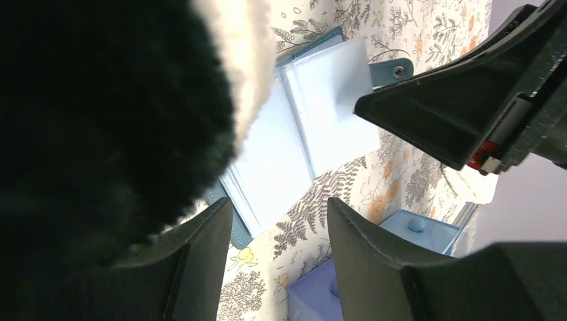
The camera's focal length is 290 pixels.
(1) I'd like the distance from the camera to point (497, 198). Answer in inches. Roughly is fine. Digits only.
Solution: 27
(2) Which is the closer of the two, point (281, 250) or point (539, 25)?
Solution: point (539, 25)
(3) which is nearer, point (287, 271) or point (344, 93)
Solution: point (344, 93)
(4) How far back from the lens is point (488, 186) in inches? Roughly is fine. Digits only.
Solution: 21
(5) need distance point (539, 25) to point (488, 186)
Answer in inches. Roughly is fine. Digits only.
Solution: 18
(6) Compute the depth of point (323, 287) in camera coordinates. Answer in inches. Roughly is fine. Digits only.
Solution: 10
